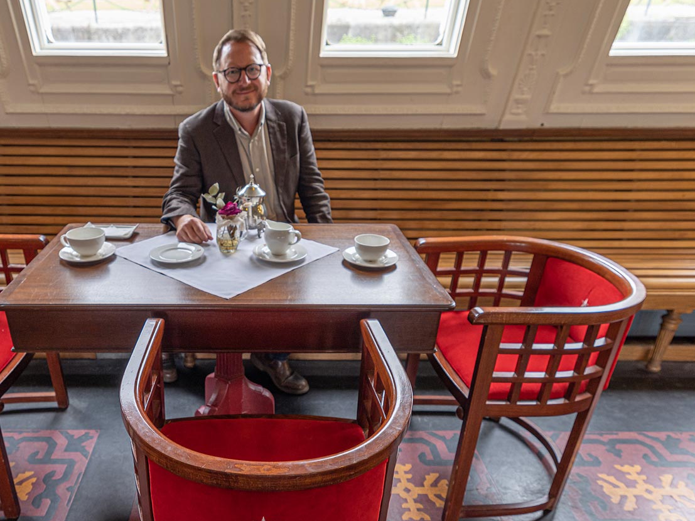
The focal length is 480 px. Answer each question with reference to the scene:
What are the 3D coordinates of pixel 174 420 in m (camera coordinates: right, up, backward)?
(-0.54, -0.50, -1.36)

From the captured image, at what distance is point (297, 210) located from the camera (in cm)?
334

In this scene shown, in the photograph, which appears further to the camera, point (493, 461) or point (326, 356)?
point (326, 356)

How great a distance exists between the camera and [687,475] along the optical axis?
245 centimetres

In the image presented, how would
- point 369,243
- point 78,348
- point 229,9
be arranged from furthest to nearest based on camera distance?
point 229,9, point 369,243, point 78,348

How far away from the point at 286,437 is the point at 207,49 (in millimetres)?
2411

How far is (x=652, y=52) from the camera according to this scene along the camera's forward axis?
3405 millimetres

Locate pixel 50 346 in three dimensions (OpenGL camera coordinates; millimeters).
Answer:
(-985, -283, -1394)

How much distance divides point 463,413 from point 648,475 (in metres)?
1.16

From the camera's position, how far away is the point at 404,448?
2351mm

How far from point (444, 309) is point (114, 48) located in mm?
2578

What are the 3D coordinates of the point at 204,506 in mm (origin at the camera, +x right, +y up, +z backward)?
(-306, -526, -930)

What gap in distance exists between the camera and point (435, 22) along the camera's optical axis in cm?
323

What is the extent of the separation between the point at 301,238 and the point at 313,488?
1.25 meters

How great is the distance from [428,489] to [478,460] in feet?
1.09

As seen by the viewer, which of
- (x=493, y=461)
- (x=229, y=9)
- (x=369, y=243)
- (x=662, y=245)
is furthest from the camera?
(x=662, y=245)

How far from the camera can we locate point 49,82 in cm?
277

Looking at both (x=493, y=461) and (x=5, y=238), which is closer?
(x=5, y=238)

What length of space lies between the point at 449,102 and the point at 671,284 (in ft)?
5.34

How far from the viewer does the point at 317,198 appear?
249cm

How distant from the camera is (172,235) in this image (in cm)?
198

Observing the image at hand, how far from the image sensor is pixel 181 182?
2.30 meters
